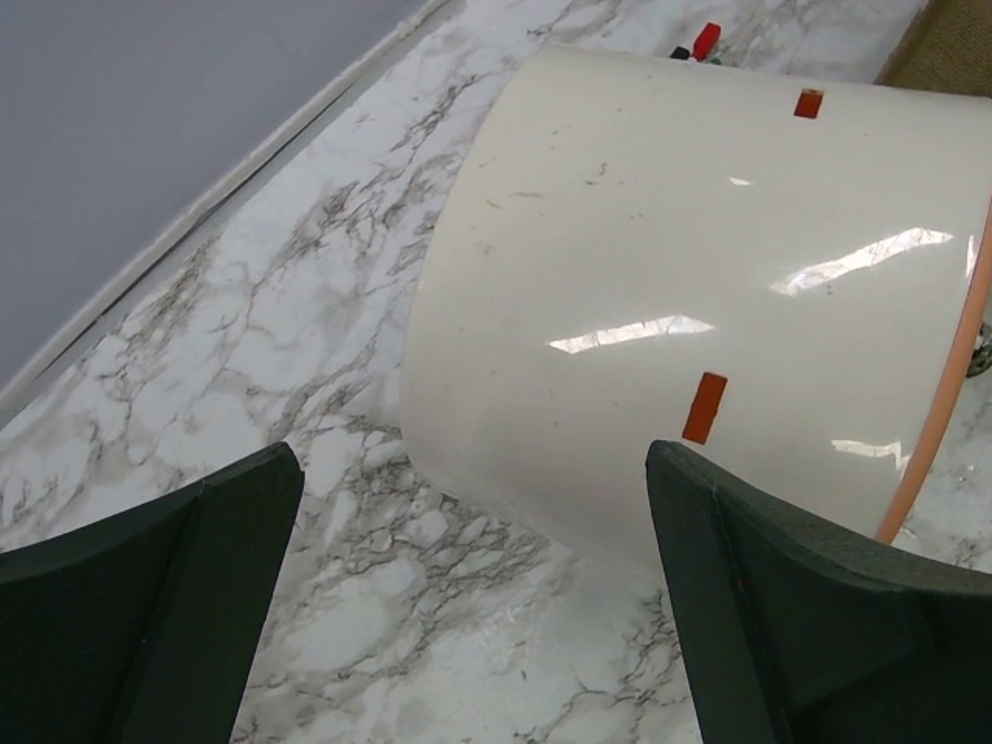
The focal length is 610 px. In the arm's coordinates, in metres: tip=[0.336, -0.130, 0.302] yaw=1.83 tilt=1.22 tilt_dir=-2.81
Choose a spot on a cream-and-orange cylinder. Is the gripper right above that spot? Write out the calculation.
Cream-and-orange cylinder: pixel (698, 264)
Going straight down, the gripper lands at: (532, 504)
Gap right in the image ≈ 0.063 m
Gap up in the image ≈ 0.064 m
Image right, in the arm's axes = (cos(yaw), sin(yaw)) = (cos(1.83), sin(1.83)) = (-0.256, 0.967)
Image up, in the arm's axes = (-sin(yaw), cos(yaw)) = (-0.967, -0.256)
Move = gap right * image right + gap up * image up = 0.063 * (-0.256, 0.967) + 0.064 * (-0.967, -0.256) = (-0.078, 0.045) m
Target = tip + move = (0.336, -0.130) + (-0.078, 0.045) = (0.258, -0.085) m
Distance to move = sqrt((-0.078)^2 + 0.045^2) = 0.090 m
Lined up (within 0.02 m)? 0.090 >= 0.02, so no
